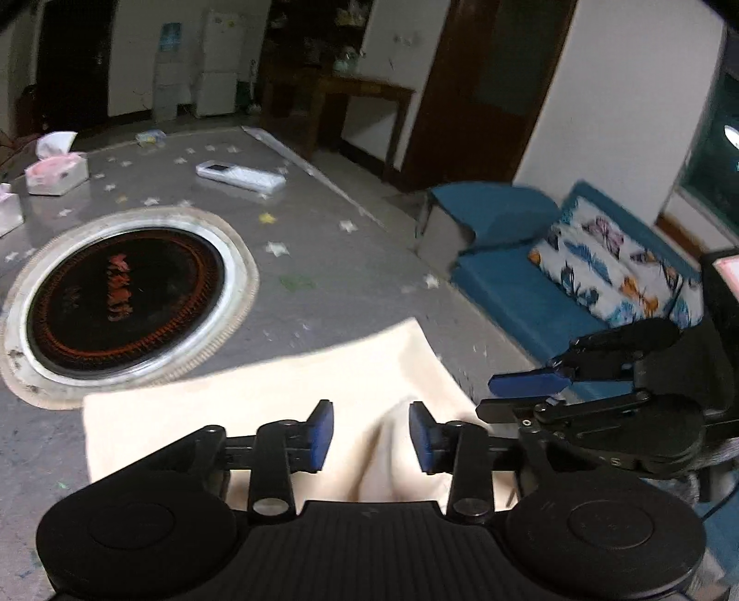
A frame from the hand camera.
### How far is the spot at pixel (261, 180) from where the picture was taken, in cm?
Somewhere near 47.4 centimetres.

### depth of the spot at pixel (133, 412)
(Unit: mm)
Somewhere near 189 millimetres.

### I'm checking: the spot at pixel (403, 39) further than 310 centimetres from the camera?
No.

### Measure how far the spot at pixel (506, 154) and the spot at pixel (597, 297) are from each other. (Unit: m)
Straight line: 1.097 metres.

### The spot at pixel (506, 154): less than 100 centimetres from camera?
No.

